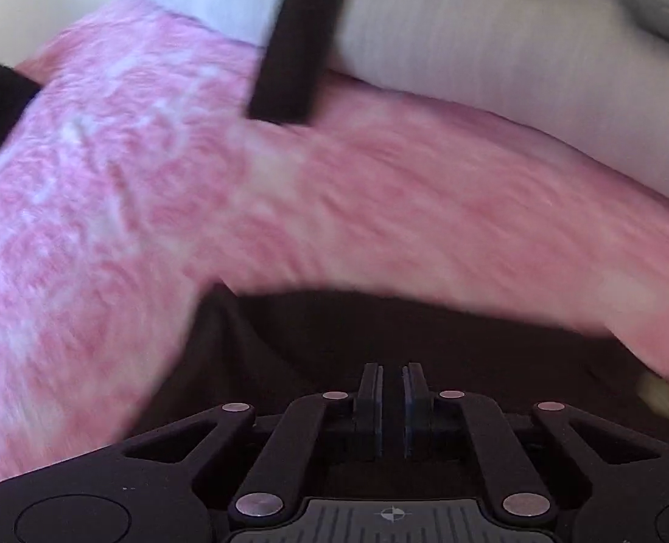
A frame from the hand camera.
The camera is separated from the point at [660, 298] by 0.262 m.
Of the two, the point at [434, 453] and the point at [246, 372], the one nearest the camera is the point at [434, 453].
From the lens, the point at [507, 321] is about 0.267 m away.
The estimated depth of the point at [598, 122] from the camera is 0.276 m.
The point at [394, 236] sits 0.313 m from the camera.
